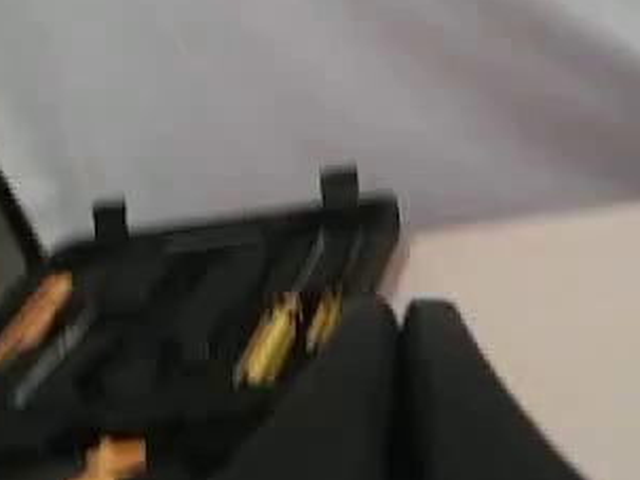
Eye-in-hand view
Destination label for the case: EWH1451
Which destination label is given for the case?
The case's destination label is EWH1451.
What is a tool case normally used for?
It's used to store and carry tools in an organized way.
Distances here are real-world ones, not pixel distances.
I want to know how far the spot at pixel (421,5) is from the spot at pixel (307,457). Roughly is fine.
25 inches
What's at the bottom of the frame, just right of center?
The black gripper fingers
The spot at pixel (22,335) or the spot at pixel (491,445): which one is farther away from the camera?
The spot at pixel (22,335)
Which of the toolbox at (155,335) or the spot at pixel (626,413) is the shorter distance from the camera?
The spot at pixel (626,413)
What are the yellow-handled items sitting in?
The open black case
